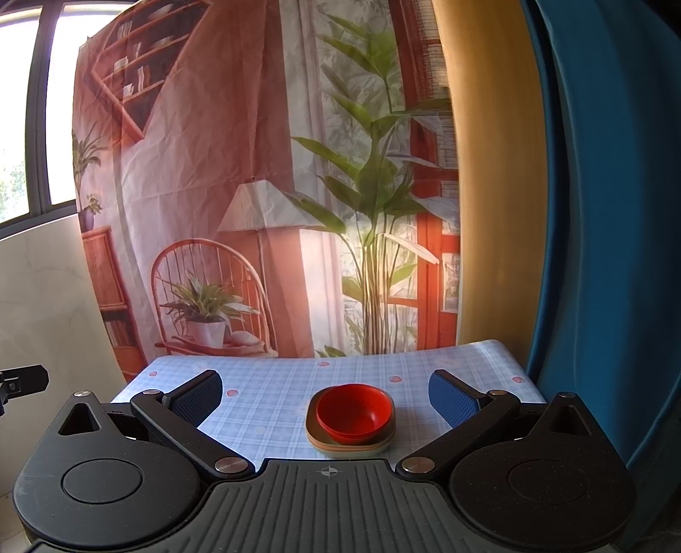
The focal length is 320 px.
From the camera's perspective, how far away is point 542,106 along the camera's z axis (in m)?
0.560

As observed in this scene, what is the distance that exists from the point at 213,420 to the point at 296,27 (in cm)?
92.8

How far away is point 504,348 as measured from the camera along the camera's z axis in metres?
0.707

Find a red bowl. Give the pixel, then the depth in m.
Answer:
(354, 409), 0.519 m

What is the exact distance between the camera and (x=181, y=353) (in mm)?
992

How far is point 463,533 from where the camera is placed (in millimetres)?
38

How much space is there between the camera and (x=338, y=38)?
22.70 inches

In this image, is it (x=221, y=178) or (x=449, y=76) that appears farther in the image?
(x=221, y=178)

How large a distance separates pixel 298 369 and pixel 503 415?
27.00 inches

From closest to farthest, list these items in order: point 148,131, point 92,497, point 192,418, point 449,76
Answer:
point 92,497 → point 192,418 → point 449,76 → point 148,131

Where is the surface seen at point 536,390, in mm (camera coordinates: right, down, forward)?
(426, 187, 532)

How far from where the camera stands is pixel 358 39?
0.571 meters

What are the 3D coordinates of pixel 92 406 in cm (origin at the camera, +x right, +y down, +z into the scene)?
(-6.9, 3.1, 7.1)

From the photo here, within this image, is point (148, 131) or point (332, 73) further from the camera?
point (148, 131)

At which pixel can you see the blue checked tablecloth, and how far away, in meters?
(273, 396), 0.646 meters

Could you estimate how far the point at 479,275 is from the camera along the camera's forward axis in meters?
0.776

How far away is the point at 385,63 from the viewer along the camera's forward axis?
23.04 inches

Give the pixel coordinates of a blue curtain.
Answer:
[605,213]

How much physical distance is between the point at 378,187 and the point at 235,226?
37.5cm

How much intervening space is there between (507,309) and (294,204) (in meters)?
0.647
